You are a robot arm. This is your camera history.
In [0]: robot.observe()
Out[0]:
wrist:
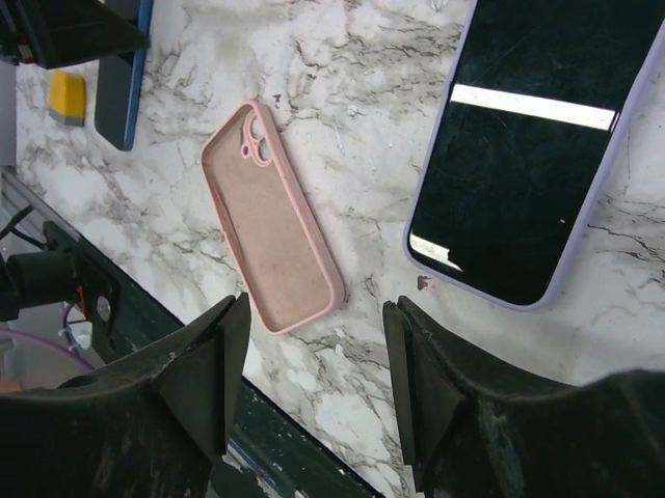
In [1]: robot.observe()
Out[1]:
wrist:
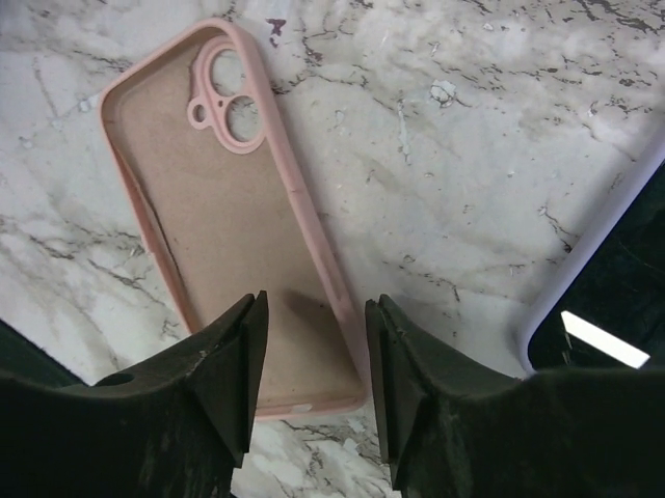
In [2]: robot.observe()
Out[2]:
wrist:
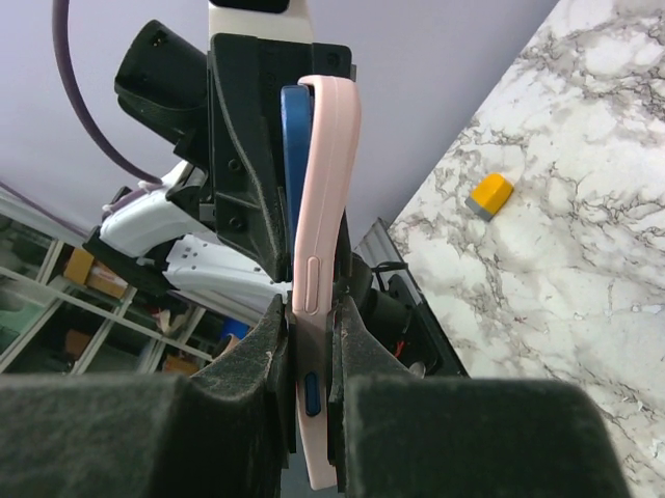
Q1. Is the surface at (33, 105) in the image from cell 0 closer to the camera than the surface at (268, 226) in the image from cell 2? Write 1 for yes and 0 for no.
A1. 0

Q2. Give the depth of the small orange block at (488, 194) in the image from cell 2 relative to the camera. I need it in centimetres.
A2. 48.7 cm

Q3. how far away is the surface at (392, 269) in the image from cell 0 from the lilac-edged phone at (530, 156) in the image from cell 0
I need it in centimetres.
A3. 9.3 cm

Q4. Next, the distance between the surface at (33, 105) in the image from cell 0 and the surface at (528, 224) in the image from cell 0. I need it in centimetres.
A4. 62.5 cm

